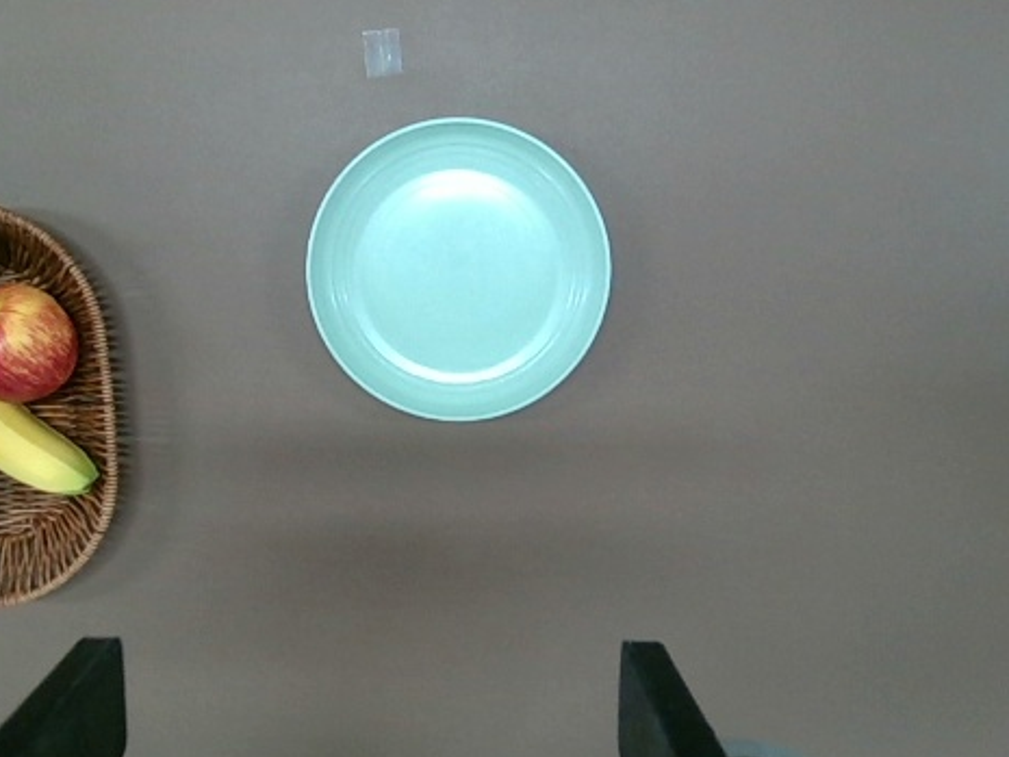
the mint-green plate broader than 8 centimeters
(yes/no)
yes
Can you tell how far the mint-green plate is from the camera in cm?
I'd say 56.7 centimeters.
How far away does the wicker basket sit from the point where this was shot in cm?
Its depth is about 58.8 centimeters.
